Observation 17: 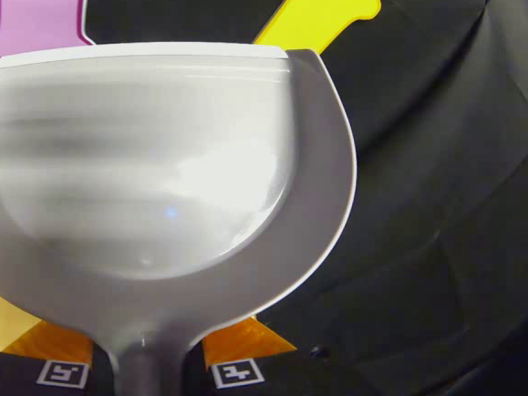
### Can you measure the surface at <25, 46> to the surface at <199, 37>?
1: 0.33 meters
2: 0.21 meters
2

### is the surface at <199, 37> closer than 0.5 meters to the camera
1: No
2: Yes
2

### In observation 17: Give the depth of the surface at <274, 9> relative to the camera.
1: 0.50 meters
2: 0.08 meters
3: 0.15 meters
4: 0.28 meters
4

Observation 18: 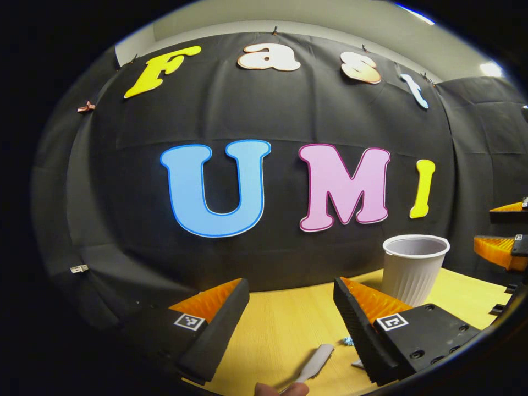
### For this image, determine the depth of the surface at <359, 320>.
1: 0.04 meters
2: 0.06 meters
2

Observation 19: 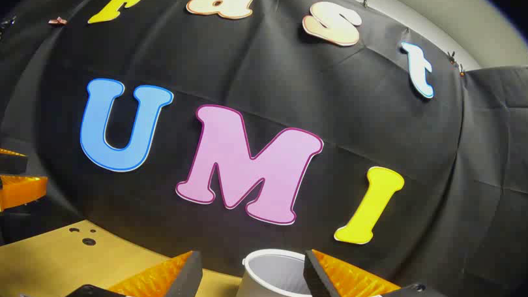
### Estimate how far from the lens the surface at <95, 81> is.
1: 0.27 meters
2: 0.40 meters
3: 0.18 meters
2

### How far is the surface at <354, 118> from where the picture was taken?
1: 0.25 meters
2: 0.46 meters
2

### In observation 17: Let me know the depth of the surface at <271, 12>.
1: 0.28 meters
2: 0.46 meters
1

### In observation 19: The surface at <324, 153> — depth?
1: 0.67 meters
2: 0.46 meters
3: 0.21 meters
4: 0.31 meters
2

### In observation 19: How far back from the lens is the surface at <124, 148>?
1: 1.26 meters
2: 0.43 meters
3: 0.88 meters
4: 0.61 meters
2

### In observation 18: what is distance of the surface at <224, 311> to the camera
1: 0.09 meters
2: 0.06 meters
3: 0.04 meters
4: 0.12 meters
1

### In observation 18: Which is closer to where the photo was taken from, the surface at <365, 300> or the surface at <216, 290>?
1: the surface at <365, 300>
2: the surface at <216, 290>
1

